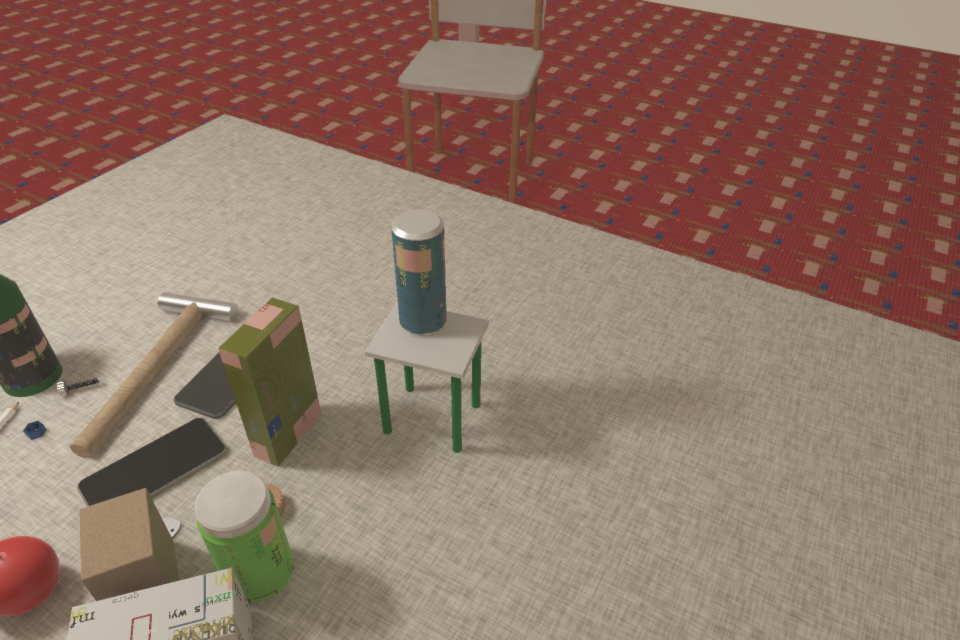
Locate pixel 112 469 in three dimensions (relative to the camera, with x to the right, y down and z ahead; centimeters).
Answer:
(-41.6, 16.9, 77.7)

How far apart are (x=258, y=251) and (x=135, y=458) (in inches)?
16.62

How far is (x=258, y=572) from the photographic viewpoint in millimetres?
635

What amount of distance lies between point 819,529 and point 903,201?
92.57 inches

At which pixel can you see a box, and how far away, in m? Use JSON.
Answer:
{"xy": [272, 380], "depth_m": 0.730}

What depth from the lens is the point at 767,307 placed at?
1.020 meters

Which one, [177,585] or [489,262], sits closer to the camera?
[177,585]

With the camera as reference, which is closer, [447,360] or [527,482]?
[447,360]

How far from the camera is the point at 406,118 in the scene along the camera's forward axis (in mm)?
2357

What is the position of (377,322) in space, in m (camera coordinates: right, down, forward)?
(-0.147, 0.004, 0.984)

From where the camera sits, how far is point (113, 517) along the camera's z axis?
63.2cm

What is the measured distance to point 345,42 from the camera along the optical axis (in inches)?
150.56

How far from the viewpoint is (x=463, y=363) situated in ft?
2.383

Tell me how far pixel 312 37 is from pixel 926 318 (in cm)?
332.2

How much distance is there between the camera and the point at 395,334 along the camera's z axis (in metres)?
0.759

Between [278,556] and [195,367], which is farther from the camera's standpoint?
[195,367]

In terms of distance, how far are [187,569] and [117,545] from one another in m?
0.103

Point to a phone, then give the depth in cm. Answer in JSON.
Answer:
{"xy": [156, 464], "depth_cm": 78.3}

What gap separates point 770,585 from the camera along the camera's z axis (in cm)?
69.0
